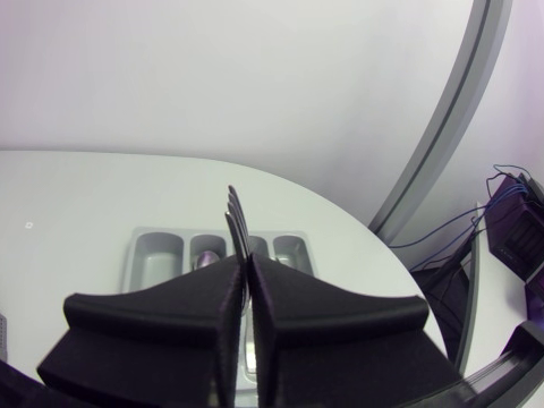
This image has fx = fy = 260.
[INFO] nearer to lens (point (457, 203) / point (118, 14)): Point (118, 14).
[INFO] lens-to-point (113, 107) distance: 0.493 metres.
[INFO] foreground pick, point (139, 141) vs point (153, 351): Point (153, 351).
[INFO] point (142, 32) z distance from camera: 0.389 metres.
[INFO] point (181, 198) depth: 0.508 metres.
[INFO] point-to-point distance point (153, 351)–point (142, 32): 0.567 metres.
